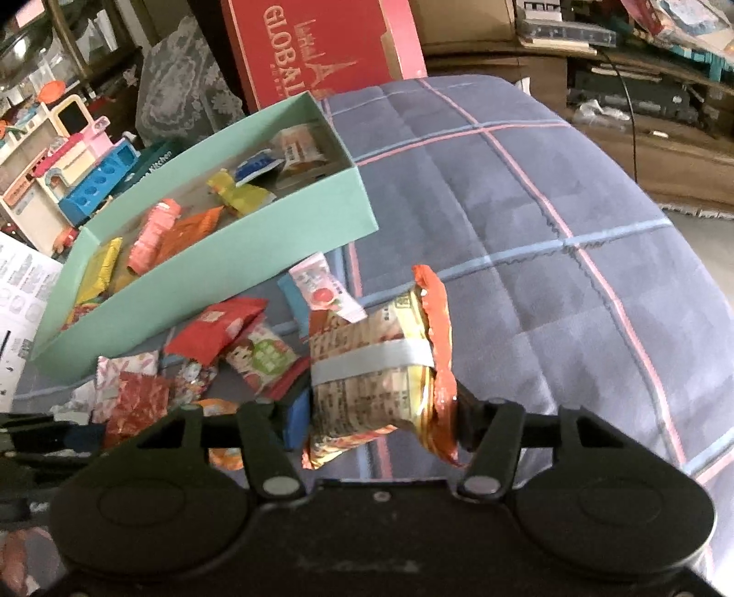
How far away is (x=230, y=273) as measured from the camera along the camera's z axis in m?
0.235

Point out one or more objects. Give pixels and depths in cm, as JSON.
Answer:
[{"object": "orange-edged packet", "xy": [381, 368], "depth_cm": 11.2}]

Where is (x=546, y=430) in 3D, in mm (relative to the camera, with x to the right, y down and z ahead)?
(44, 34, 78)

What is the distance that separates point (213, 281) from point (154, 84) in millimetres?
1154

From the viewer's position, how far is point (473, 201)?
0.246 m

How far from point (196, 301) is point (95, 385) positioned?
0.143m

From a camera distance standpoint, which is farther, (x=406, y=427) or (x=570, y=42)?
(x=570, y=42)

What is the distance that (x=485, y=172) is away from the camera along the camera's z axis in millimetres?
263

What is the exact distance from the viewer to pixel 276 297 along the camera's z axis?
24.1cm

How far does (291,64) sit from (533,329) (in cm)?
59.7

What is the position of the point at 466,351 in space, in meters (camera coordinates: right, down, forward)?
(0.046, 0.026, 0.178)

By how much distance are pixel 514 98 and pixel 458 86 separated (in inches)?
3.43

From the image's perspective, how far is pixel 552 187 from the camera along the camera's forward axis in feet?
0.789

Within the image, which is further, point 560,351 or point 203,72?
point 203,72

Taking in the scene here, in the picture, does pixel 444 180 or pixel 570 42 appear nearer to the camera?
pixel 444 180

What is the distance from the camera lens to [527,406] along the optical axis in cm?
15.3

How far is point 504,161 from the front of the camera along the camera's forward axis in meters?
0.269

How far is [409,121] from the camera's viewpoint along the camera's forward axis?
1.138 ft
